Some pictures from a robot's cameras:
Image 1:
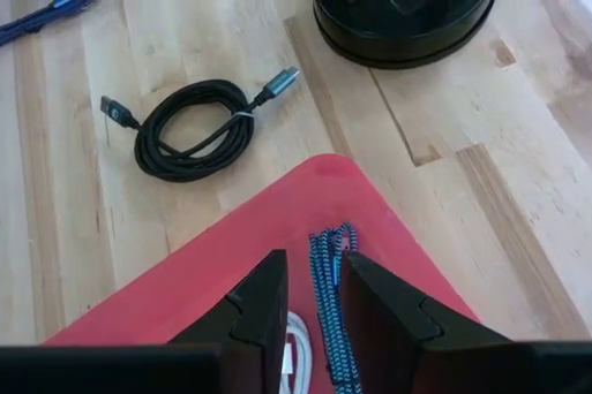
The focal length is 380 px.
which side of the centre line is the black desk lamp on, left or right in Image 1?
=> right
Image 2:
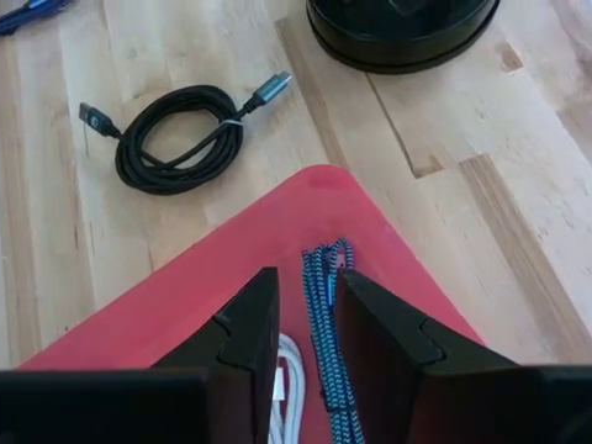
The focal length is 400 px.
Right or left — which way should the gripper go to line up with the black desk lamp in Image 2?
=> right
